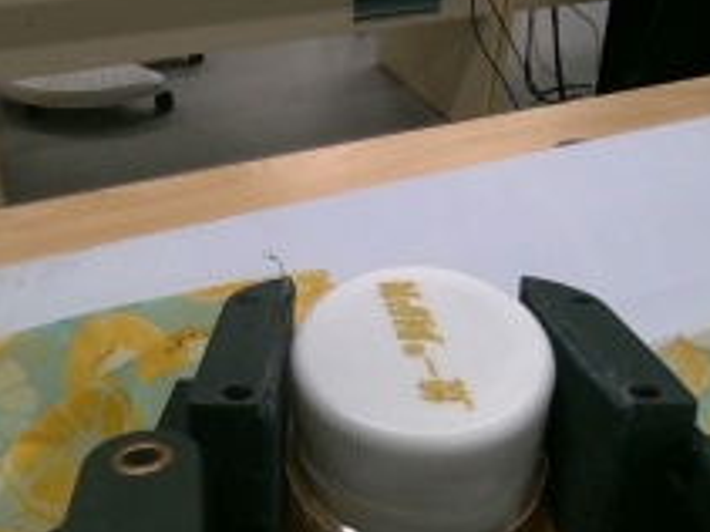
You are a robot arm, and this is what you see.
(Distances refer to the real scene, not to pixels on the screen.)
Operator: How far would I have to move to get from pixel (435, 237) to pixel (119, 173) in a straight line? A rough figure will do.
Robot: approx 54 in
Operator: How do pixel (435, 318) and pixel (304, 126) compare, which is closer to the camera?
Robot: Pixel (435, 318) is in front.
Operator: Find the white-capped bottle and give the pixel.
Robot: (422, 382)
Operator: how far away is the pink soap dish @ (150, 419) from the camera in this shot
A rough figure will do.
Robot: I can't tell, because I don't see any pink soap dish.
